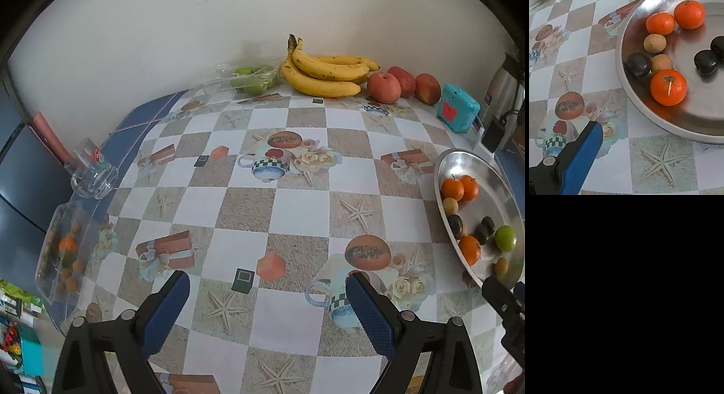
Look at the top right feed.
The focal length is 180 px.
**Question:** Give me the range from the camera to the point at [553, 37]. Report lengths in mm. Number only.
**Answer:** 324

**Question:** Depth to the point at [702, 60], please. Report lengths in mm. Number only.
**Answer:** 172

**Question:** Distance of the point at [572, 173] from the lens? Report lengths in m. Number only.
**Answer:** 0.081

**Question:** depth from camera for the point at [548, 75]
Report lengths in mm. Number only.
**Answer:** 288

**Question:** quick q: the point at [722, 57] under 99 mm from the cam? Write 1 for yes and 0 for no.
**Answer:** 0

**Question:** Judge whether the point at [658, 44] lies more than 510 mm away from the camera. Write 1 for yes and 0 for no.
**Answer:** 0

